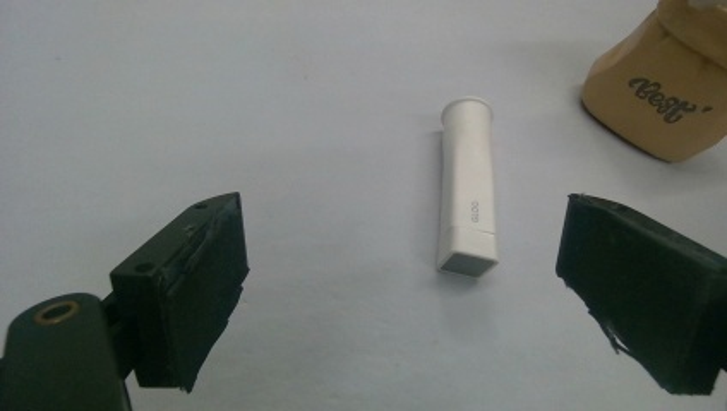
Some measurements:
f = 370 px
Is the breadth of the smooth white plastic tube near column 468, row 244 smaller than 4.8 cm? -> Yes.
